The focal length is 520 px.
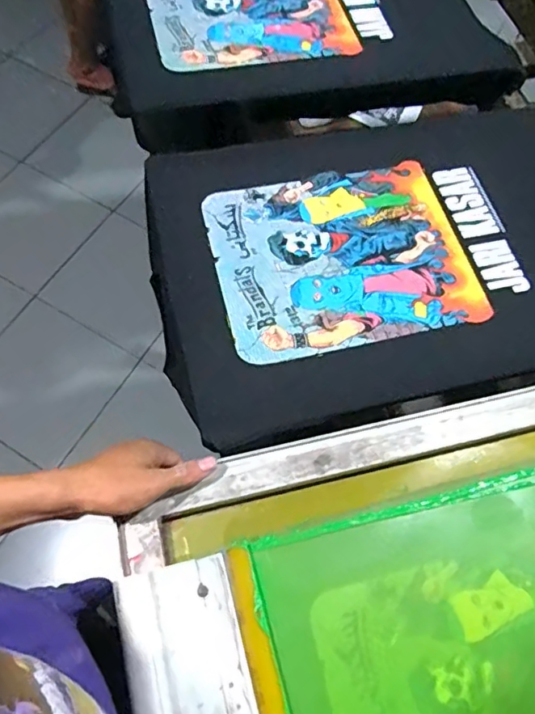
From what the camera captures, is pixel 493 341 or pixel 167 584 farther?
pixel 493 341

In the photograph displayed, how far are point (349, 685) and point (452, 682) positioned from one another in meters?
0.093

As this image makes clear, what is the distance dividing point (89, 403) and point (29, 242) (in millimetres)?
638

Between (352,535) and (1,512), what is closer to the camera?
(1,512)

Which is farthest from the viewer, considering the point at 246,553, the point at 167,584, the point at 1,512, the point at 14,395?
the point at 14,395

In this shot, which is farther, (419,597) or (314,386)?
(314,386)

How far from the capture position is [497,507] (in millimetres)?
549

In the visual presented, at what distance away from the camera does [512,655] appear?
19.45 inches

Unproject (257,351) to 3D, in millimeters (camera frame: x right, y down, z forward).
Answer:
(-12, -7, 602)

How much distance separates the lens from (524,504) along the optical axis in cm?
55.4

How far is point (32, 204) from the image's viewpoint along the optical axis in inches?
69.96

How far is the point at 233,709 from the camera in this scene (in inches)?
17.04

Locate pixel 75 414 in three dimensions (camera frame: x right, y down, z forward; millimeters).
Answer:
(-538, 159, 1459)

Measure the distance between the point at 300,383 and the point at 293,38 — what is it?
58.1cm

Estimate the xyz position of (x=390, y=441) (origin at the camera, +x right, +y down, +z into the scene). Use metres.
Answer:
(0.126, 0.085, 0.545)

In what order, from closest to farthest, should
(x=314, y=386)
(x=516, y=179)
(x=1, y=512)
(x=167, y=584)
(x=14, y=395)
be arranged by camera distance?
(x=1, y=512) < (x=167, y=584) < (x=314, y=386) < (x=516, y=179) < (x=14, y=395)

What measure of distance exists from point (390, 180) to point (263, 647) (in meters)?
0.584

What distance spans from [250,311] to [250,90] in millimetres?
419

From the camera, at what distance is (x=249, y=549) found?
0.506 meters

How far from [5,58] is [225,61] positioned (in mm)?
1677

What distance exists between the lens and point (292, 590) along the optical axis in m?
0.499

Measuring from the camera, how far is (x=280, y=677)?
47.1 centimetres

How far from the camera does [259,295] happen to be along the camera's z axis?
629 millimetres
